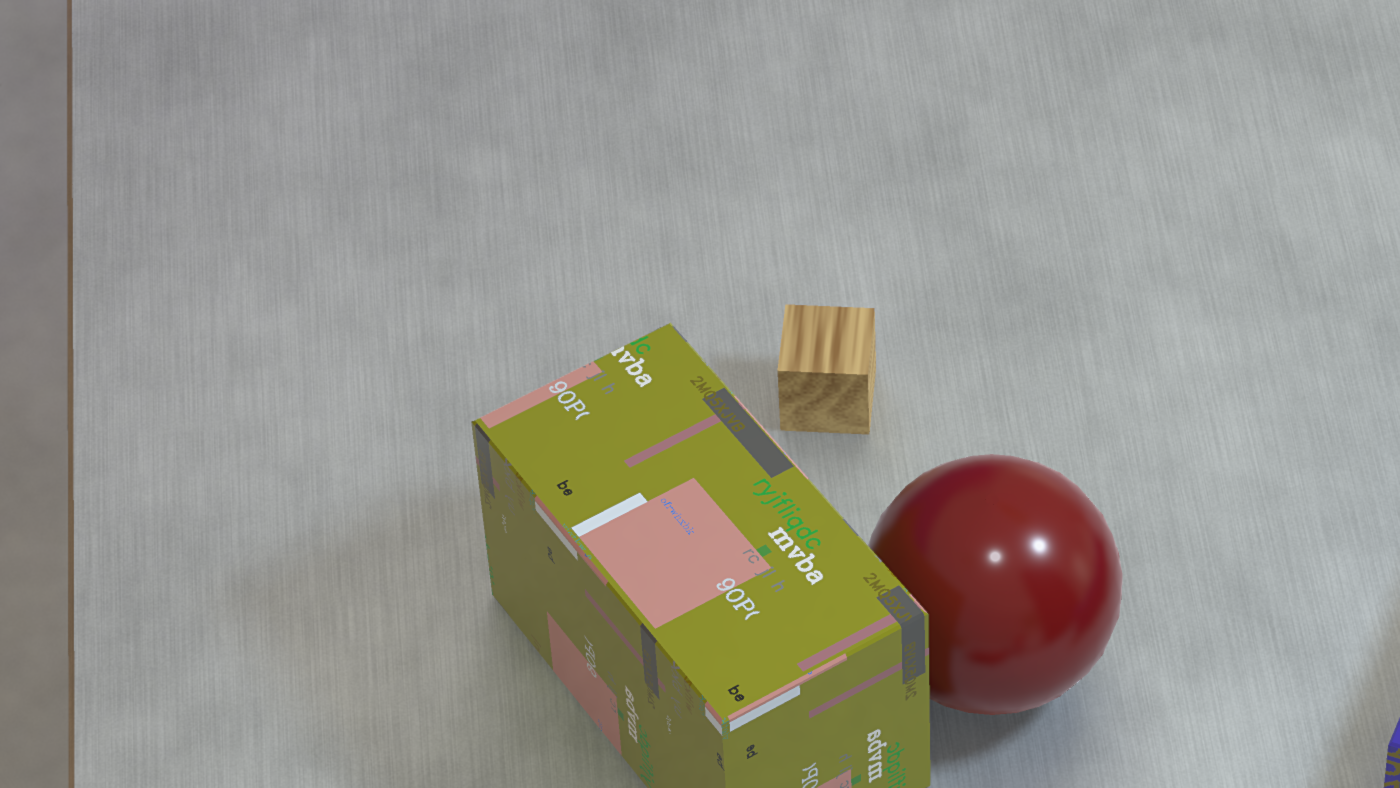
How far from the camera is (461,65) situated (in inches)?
58.76

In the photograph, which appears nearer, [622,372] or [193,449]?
[622,372]

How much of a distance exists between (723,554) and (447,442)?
6.18 inches

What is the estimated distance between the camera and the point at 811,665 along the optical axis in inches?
48.39

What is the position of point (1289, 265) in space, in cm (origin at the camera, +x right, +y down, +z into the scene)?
(17.6, -3.8, 141.9)

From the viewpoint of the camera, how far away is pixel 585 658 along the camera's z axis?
4.252ft

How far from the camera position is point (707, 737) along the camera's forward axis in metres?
1.233

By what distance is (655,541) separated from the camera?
1259mm

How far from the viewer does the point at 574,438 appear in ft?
4.216

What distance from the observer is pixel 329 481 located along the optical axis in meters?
1.379

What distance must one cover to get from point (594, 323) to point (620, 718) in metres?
0.166

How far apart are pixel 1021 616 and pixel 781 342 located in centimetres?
14.7

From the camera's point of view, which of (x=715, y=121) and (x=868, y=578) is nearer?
(x=868, y=578)

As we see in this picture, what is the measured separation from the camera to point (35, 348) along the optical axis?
89.82 inches

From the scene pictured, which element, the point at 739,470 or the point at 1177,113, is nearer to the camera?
the point at 739,470

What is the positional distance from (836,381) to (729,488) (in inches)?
4.12

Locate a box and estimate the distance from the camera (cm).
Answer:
(699, 583), 124.9 cm

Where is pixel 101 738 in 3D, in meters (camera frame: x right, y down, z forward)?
(-0.167, 0.096, 1.320)
